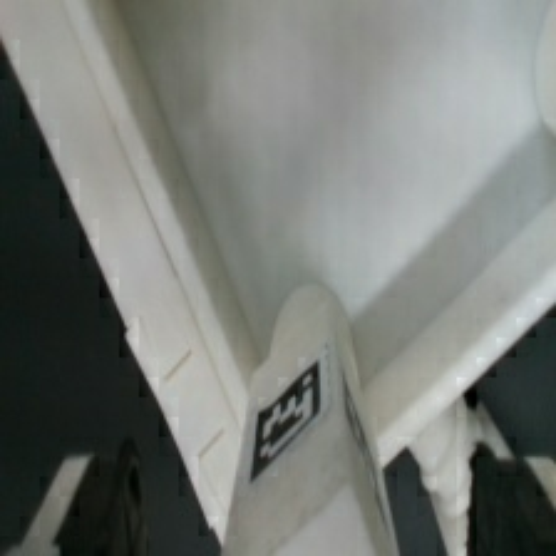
| farther target (the spot at pixel (219, 279), the spot at pixel (413, 480)) | spot at pixel (413, 480) |
| farther target (the spot at pixel (420, 465), the spot at pixel (212, 336)) | spot at pixel (420, 465) |
| farther target (the spot at pixel (21, 93), the spot at pixel (120, 172)) | spot at pixel (21, 93) |
| depth of the spot at pixel (197, 318) (millimetres) | 134 |
| range the spot at pixel (197, 318) to the spot at pixel (212, 336) (millimetres) | 6 |
